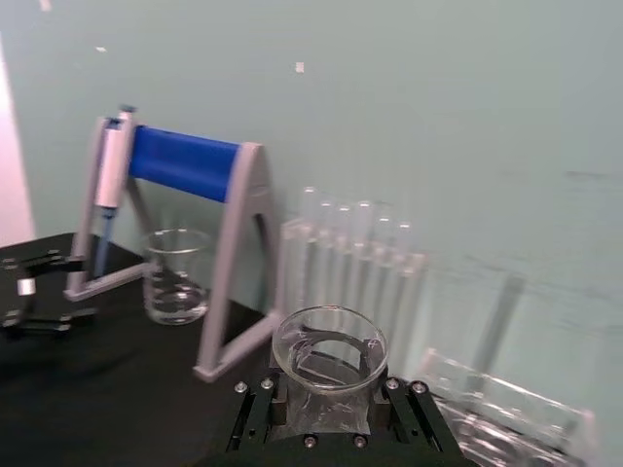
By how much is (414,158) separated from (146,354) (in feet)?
1.32

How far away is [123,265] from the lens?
0.70 meters

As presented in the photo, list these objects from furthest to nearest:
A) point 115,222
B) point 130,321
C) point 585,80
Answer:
point 115,222 > point 130,321 > point 585,80

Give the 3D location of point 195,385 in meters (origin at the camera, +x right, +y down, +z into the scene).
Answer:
(-0.132, 0.176, 0.441)

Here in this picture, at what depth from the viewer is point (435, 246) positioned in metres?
0.42

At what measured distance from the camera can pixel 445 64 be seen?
1.210 feet

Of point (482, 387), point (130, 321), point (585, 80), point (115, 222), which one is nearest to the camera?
point (585, 80)

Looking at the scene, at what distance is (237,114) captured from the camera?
529 millimetres

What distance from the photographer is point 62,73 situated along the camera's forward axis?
2.451 feet

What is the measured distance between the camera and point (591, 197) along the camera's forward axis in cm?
33.1

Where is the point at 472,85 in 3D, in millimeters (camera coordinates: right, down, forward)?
(155, -141, 361)

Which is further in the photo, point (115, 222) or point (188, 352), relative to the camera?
point (115, 222)

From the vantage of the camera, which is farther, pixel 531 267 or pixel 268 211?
pixel 268 211

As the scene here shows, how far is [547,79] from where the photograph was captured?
32.8 centimetres

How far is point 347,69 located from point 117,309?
1.524 feet

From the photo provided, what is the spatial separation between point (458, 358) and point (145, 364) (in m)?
0.37

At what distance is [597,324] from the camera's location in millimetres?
354

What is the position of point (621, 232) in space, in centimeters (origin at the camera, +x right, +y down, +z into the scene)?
(26.8, -0.1, 32.6)

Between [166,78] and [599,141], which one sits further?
[166,78]

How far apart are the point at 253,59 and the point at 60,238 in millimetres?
582

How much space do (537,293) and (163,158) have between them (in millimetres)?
454

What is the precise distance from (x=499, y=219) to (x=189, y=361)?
1.293 ft

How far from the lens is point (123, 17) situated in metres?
0.61
